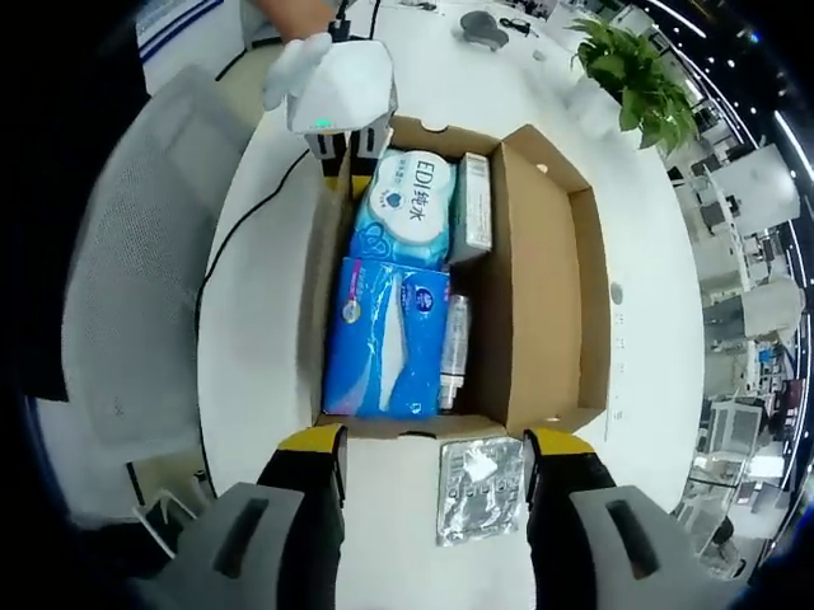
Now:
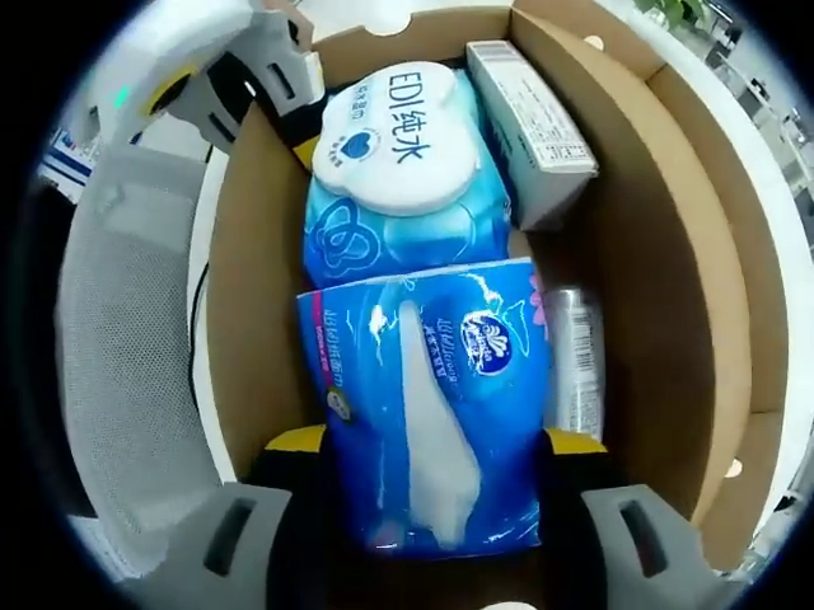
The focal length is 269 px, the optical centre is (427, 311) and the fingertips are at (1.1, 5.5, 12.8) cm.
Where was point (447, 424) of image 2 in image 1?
[399, 327]
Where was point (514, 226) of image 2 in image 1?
[446, 261]
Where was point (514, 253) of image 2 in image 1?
[443, 270]
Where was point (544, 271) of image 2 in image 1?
[452, 285]
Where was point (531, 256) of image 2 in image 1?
[449, 273]
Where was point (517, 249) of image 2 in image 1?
[442, 270]
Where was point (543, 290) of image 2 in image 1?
[450, 292]
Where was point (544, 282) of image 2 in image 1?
[452, 288]
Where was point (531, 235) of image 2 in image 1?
[452, 266]
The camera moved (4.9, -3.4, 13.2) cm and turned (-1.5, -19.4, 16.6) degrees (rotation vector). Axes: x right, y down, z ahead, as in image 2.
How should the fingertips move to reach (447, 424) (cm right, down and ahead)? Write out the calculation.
Same point in image 1: (399, 327)
Lens distortion: small
Without the rotation = (399, 327) rotated by (1.5, 19.4, -16.6) degrees = (495, 314)
Disparity in y = 314 - 424 = -110 px
Pixels from centre = 314 - 311 = 3 px
Depth = (focal length · move down - pixels from centre · move ahead) / disparity = (269 · (-3.4) - 3 · 13.2) / (-110) = (-914.6 - 39.6) / (-110) = -954.2 / (-110) = 8.7 cm
Right of the camera ≈ 0.7 cm
Down from the camera ≈ 3.9 cm
Offset = (right, down, depth) - fingertips = (0.7, 3.9, 8.7) - (1.1, 5.5, 12.8) = (-0.4, -1.6, -4.1) cm
Would the fingertips close on that exact spot? maybe
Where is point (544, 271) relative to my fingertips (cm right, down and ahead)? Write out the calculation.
Same point in image 1: (452, 285)
Lens distortion: too large to triangulate
Depth ≈ 13.6 cm
Right of the camera ≈ 6.4 cm
Down from the camera ≈ -2.2 cm
Offset = (right, down, depth) - fingertips = (6.4, -2.2, 13.6) - (1.1, 5.5, 12.8) = (5.3, -7.7, 0.8) cm
Would the fingertips close on that exact spot? no
